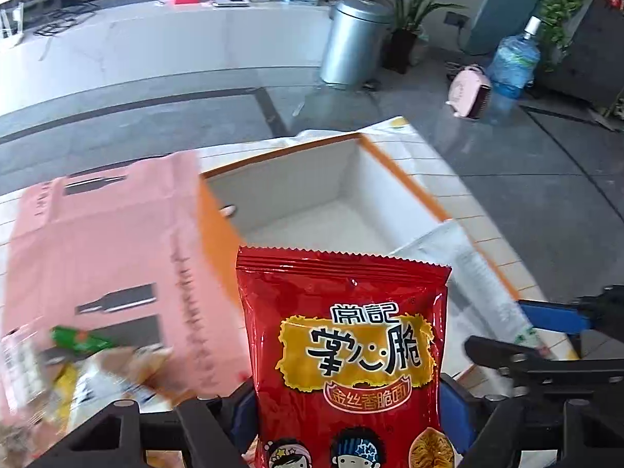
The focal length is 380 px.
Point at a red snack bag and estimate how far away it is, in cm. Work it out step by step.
Position in the image: (346, 332)
Edges: (251, 366), (438, 376)
Apparent span = √((438 - 251)² + (376 - 366)²) = 187 px
Actual span ≈ 6.7 cm
Distance from the camera = focal length · actual span / apparent span = 380 · 6.7 / 187 = 13.6 cm
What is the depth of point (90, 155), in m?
0.97
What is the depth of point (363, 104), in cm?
149.2
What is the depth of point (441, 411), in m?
0.13
